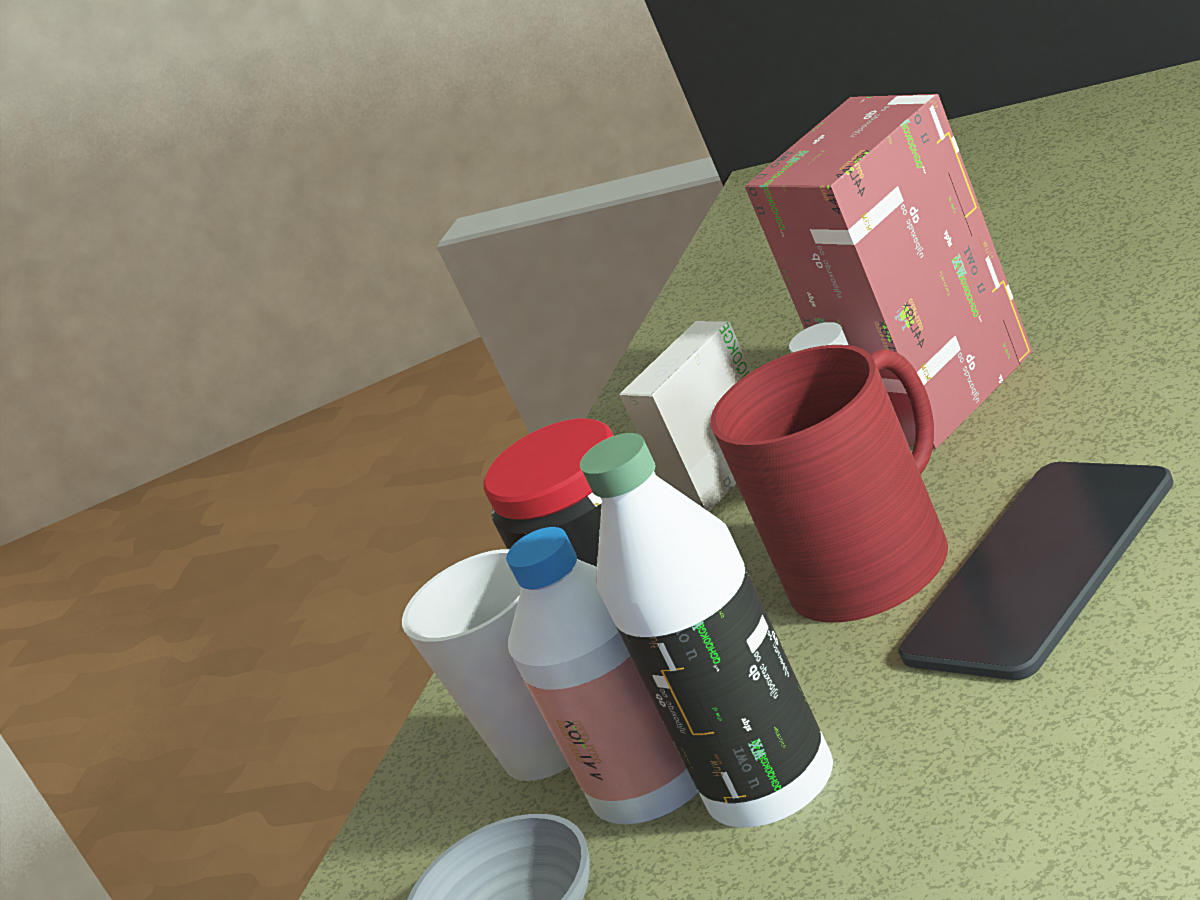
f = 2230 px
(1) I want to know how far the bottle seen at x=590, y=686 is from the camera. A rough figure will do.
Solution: 40 inches
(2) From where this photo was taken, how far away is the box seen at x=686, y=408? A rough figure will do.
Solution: 50 inches
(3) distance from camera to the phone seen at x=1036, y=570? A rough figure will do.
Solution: 43 inches
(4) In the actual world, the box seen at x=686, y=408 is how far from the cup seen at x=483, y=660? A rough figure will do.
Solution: 10 inches
